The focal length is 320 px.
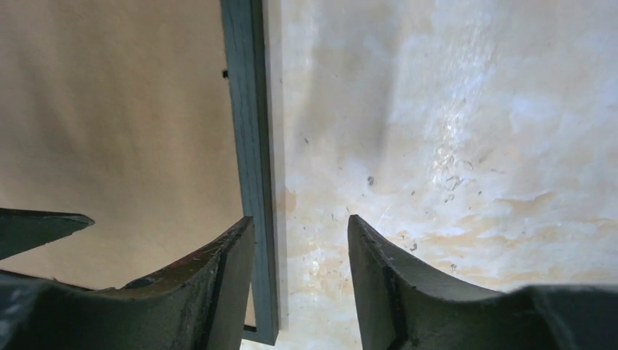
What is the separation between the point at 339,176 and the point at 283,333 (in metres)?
0.179

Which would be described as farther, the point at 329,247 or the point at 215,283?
the point at 329,247

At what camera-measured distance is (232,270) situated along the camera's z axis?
99mm

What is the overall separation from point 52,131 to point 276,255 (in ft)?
0.577

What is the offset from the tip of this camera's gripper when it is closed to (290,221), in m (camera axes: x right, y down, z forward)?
(-0.009, 0.010, 0.067)

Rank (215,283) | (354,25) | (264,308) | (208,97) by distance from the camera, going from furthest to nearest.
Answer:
(264,308), (208,97), (354,25), (215,283)

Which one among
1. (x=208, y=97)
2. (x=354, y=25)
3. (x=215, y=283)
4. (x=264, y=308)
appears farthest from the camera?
(x=264, y=308)

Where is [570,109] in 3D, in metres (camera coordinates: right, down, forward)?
(0.121, -0.032, 0.145)

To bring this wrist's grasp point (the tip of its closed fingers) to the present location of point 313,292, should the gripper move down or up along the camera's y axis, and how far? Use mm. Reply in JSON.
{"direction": "down", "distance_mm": 70}

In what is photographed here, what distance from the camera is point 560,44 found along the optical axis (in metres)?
0.133

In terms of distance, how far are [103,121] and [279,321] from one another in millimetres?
210

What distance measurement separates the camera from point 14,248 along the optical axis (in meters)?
0.192

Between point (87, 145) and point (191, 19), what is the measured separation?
0.400 feet

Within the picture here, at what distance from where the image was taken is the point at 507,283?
0.669 ft

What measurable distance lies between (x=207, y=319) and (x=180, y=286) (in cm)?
1.4

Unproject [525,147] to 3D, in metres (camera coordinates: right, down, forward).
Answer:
(0.109, -0.015, 0.158)

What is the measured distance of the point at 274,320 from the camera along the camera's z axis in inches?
10.35

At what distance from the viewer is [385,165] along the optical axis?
180 millimetres

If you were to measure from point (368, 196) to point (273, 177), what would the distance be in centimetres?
6.0

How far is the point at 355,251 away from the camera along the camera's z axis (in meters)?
0.122

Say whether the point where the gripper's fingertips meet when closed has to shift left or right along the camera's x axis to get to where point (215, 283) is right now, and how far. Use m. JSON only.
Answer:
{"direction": "left", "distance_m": 0.021}

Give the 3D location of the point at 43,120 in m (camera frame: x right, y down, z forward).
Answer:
(-0.178, -0.038, 0.208)

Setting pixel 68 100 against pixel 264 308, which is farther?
pixel 264 308

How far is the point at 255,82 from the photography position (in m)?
0.161

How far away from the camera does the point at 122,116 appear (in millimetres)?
191

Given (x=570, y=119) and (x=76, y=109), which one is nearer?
(x=570, y=119)

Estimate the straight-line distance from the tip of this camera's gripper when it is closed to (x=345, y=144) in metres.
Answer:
0.055
